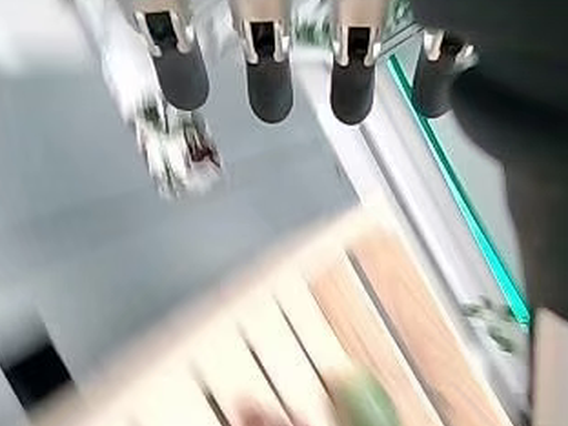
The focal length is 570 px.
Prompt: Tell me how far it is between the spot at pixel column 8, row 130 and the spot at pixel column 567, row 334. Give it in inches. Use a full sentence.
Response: The vector from the spot at pixel column 8, row 130 to the spot at pixel column 567, row 334 has a length of 15.5 in.

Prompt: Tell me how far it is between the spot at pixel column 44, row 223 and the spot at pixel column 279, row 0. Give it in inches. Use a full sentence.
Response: The vector from the spot at pixel column 44, row 223 to the spot at pixel column 279, row 0 has a length of 10.7 in.

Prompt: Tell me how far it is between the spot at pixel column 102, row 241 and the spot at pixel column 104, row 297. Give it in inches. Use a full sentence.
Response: The vector from the spot at pixel column 102, row 241 to the spot at pixel column 104, row 297 has a length of 1.6 in.

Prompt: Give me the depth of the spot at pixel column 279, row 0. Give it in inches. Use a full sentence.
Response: The spot at pixel column 279, row 0 appears at a camera distance of 6.3 in.

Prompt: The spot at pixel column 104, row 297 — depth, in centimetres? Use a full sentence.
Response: The camera sees the spot at pixel column 104, row 297 at a depth of 38.0 cm.

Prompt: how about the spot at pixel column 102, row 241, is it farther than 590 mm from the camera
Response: No

